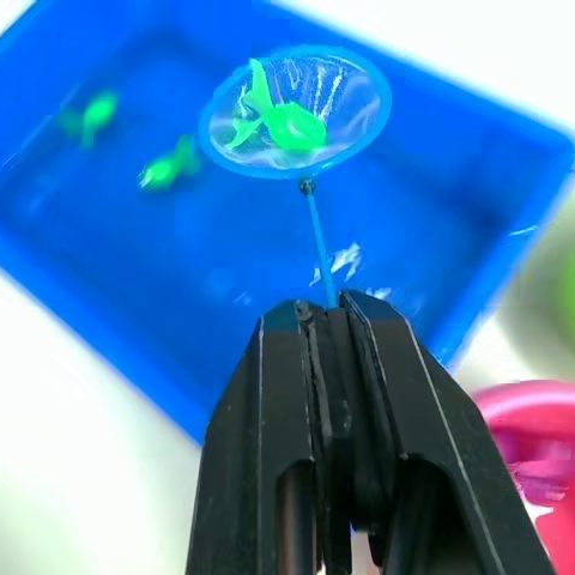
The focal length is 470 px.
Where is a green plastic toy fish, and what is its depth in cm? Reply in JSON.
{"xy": [296, 131], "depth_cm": 19.6}
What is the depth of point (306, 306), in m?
0.084
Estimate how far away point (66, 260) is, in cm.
29.3
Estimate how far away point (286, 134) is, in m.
0.196
